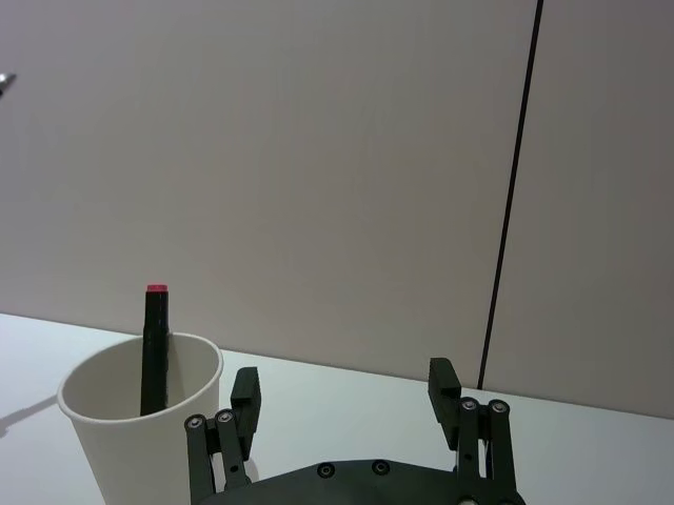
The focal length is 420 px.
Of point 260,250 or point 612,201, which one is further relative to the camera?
point 260,250

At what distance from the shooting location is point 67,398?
22.4cm

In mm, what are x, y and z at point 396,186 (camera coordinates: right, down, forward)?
(52, -56, 354)

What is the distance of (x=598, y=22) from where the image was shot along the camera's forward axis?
0.277 m

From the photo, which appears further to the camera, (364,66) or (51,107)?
(51,107)

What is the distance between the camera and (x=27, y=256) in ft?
1.613

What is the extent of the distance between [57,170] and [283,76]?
0.906ft

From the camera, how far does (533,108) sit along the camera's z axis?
30.6cm

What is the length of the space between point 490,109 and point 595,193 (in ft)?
0.339

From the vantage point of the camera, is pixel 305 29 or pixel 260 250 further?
pixel 260 250

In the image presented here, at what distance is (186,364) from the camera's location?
0.280 m

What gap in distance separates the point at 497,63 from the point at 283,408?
0.336m

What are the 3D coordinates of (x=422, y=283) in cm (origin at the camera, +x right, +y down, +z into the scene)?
(8.0, 2.8, 38.1)

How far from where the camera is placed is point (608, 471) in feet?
1.049

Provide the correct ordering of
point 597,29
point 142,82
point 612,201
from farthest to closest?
point 142,82
point 612,201
point 597,29

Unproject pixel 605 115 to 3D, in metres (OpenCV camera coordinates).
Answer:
(0.194, -0.099, 0.295)

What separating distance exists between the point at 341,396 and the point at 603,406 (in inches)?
9.58

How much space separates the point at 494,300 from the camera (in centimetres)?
37.0

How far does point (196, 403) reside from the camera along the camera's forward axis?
22.3 centimetres

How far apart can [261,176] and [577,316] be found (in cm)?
30.5

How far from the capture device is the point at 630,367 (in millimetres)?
361

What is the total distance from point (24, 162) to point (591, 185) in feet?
1.800

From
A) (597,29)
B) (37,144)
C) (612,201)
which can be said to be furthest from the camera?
(37,144)
